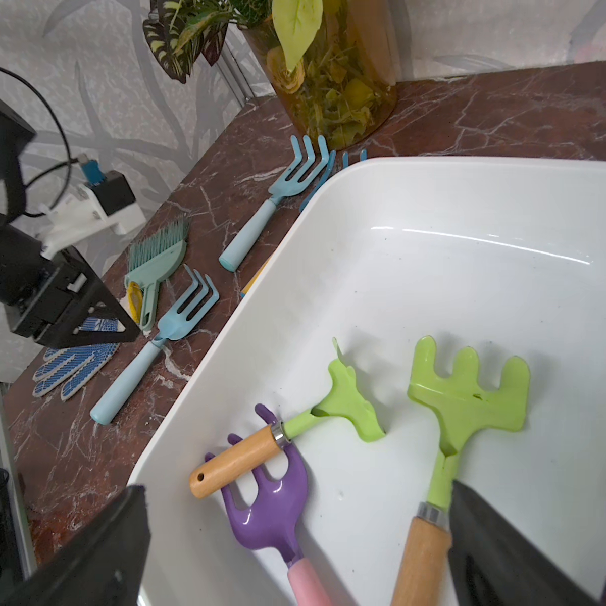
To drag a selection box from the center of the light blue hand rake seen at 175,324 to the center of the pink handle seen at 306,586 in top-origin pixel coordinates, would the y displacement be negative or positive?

positive

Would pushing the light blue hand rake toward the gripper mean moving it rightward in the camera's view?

yes

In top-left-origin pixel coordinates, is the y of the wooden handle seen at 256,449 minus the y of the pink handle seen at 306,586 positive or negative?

negative

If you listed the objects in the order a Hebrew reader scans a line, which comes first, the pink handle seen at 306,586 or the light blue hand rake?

the pink handle

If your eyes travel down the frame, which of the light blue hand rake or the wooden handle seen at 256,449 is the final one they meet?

the wooden handle

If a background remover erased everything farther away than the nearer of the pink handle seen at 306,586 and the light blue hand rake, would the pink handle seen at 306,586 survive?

yes

